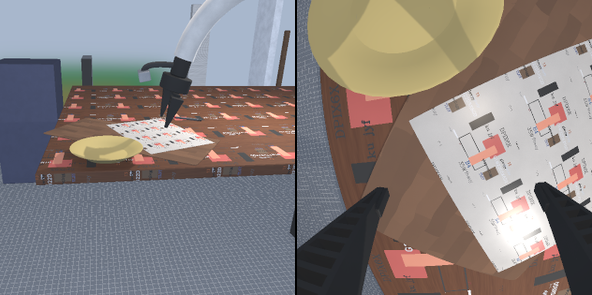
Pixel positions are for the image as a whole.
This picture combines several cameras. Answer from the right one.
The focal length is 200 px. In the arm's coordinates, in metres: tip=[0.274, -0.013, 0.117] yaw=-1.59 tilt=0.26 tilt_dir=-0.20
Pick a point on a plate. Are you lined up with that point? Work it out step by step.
Plate: at (403, 22)
Spot straight below the gripper: (456, 156)
Gap right in the picture: about -0.044 m
Gap up in the picture: about 0.123 m
Picture right, in the arm's axes = (cos(yaw), sin(yaw)) = (cos(-1.59), sin(-1.59)) = (-0.019, -1.000)
Picture up, in the arm's axes = (-sin(yaw), cos(yaw)) = (1.000, -0.019)
Move = gap right * picture right + gap up * picture up = -0.044 * (-0.019, -1.000) + 0.123 * (1.000, -0.019) = (0.124, 0.042) m
Goal = tip + move = (0.274, -0.013) + (0.124, 0.042) = (0.398, 0.029) m
Length of the move = sqrt(0.124^2 + 0.042^2) = 0.131 m
Lined up (within 0.02 m)? 0.131 >= 0.02, so no
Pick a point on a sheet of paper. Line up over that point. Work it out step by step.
Sheet of paper: at (549, 136)
Spot straight below the gripper: (456, 156)
Gap right in the picture: about 0.091 m
Gap up in the picture: about 0.015 m
Picture right, in the arm's axes = (cos(yaw), sin(yaw)) = (cos(-1.59), sin(-1.59)) = (-0.019, -1.000)
Picture up, in the arm's axes = (-sin(yaw), cos(yaw)) = (1.000, -0.019)
Move = gap right * picture right + gap up * picture up = 0.091 * (-0.019, -1.000) + 0.015 * (1.000, -0.019) = (0.013, -0.091) m
Goal = tip + move = (0.274, -0.013) + (0.013, -0.091) = (0.287, -0.104) m
Length of the move = sqrt(0.013^2 + (-0.091)^2) = 0.092 m
Already lined up (within 0.02 m)? 0.092 >= 0.02, so no
